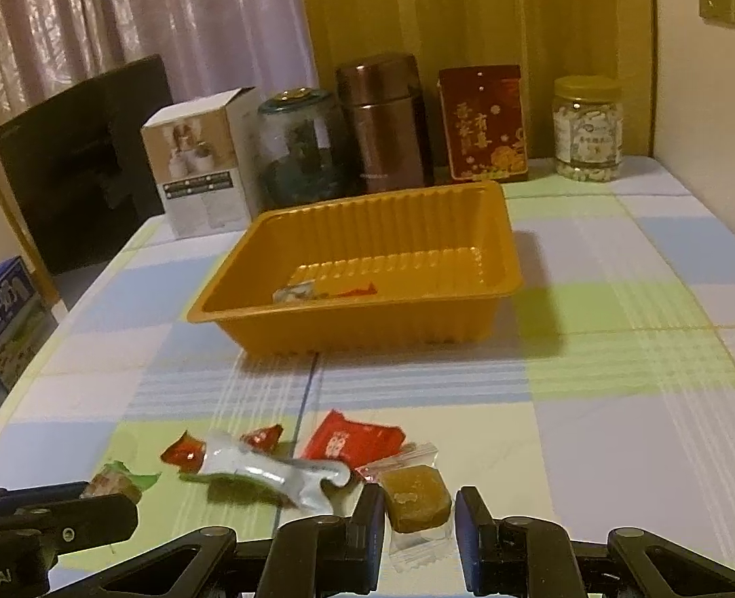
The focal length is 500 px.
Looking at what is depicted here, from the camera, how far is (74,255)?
990 millimetres

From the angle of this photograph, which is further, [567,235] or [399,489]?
[567,235]

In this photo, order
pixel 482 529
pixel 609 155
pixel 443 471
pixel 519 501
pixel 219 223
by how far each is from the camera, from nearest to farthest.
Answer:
pixel 482 529 < pixel 519 501 < pixel 443 471 < pixel 609 155 < pixel 219 223

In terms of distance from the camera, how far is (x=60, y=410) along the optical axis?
0.442 meters

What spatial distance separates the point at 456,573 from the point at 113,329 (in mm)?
481

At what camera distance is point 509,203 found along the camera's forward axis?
62.3cm

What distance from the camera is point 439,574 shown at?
0.811ft

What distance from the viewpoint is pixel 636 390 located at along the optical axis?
0.329m

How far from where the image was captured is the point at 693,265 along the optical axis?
0.446m

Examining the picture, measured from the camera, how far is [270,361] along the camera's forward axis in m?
0.446

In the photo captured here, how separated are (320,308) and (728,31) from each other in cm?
54.7

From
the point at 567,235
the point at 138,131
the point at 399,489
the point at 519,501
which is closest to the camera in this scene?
the point at 399,489

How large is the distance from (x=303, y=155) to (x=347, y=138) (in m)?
0.069

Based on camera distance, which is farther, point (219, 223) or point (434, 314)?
point (219, 223)

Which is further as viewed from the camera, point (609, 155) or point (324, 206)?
point (609, 155)

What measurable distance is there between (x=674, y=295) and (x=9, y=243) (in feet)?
5.578

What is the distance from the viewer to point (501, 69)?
58.7 centimetres

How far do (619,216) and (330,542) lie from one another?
1.897ft

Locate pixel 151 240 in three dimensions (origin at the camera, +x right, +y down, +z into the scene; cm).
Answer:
(-34.1, -10.0, 75.3)

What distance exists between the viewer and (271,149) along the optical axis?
671 mm

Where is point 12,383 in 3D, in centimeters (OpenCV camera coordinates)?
(-72.3, 13.6, 83.5)

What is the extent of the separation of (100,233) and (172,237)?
0.336m

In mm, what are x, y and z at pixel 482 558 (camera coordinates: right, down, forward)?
(21, 48, 84)
